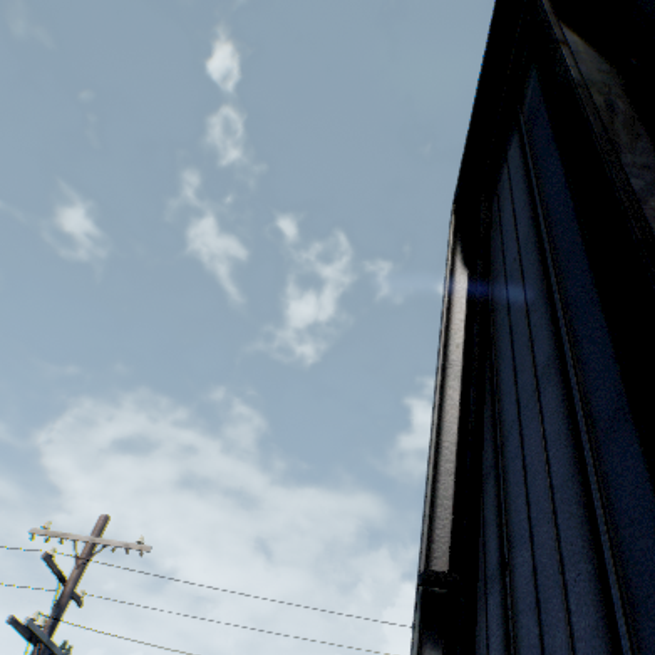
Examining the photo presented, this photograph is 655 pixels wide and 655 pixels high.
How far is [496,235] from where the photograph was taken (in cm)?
596

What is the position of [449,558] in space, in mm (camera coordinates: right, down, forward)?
(1118, 2125, 4575)

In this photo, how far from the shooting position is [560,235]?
3.78 meters

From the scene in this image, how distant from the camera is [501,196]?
6.11m

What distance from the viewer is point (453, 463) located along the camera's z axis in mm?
5177

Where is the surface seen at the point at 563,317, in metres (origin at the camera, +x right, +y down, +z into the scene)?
(1.52, -0.05, 3.36)

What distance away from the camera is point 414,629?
14.0 ft

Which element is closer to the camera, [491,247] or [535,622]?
[535,622]

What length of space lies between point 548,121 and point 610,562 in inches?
152

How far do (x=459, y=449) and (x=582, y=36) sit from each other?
3.87m

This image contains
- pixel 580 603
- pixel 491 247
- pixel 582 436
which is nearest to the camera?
pixel 580 603

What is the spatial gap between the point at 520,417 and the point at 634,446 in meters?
1.65

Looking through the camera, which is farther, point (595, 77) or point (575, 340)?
point (595, 77)

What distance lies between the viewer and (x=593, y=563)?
2.26m

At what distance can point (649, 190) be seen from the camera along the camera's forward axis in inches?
111

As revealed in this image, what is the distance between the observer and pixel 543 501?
301 cm

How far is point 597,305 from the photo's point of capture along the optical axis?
2.88m

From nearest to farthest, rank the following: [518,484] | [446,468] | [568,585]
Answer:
[568,585] → [518,484] → [446,468]

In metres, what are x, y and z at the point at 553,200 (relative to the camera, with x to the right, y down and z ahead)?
(1.72, -0.94, 4.12)

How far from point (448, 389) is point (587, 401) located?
9.74 ft

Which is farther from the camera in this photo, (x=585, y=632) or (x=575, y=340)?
(x=575, y=340)

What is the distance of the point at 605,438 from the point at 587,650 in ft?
3.23

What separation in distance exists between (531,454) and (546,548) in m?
0.72
